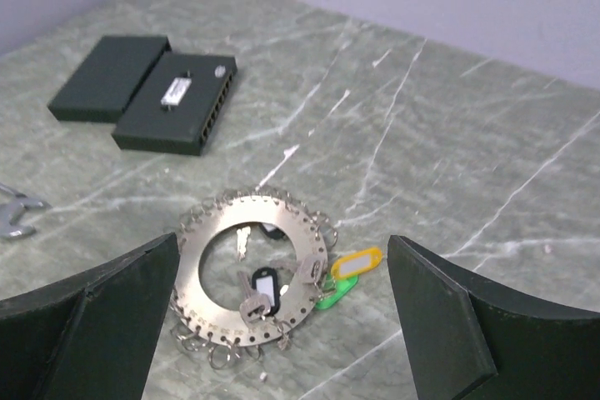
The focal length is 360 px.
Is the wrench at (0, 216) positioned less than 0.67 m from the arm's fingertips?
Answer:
Yes
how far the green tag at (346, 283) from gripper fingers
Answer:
The straight-line distance between the gripper tips and the green tag at (346, 283) is 16.9 cm.
